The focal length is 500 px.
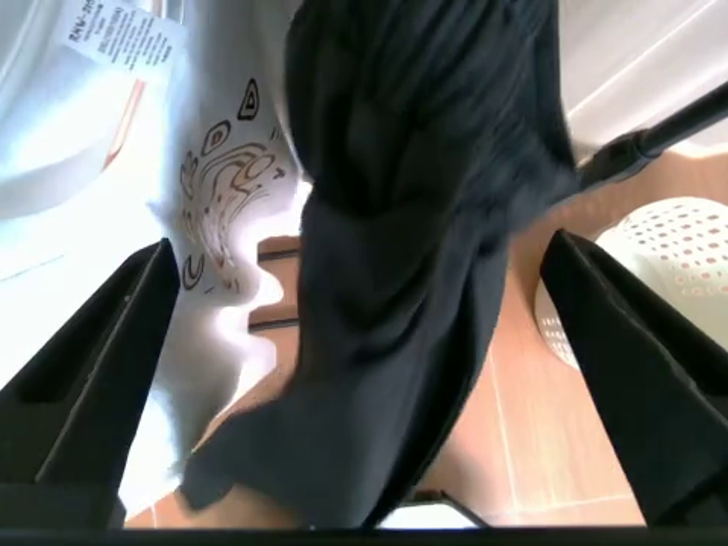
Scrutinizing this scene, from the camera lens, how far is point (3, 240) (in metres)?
0.155

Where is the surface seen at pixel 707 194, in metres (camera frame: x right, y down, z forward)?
(0.871, -0.199, 1.315)

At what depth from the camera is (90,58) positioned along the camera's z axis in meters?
0.184

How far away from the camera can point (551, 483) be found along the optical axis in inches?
45.42

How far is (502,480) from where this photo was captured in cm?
114.3

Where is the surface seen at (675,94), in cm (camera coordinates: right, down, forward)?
(52.6, -30.2, 87.2)

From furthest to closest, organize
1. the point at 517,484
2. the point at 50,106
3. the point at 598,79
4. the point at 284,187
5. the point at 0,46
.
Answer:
the point at 517,484 > the point at 598,79 > the point at 284,187 > the point at 50,106 > the point at 0,46

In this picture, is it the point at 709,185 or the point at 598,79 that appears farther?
the point at 709,185

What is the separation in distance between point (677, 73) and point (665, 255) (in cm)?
48.6

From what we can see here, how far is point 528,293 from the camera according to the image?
1.211m

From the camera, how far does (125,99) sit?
8.39 inches

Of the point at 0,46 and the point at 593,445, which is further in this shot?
the point at 593,445

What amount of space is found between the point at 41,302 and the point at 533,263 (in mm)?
1161

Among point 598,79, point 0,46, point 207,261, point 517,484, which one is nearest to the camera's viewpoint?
point 0,46

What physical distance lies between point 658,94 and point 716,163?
0.612m

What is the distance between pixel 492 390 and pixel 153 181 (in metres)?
1.045

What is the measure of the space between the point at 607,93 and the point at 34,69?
3.081ft

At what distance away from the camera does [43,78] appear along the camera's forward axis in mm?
164

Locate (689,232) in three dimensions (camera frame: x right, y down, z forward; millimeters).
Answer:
(671, -84, 1067)

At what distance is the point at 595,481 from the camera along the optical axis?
3.821ft

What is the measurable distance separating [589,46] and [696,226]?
54.7 centimetres

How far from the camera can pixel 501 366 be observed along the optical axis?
118.1cm
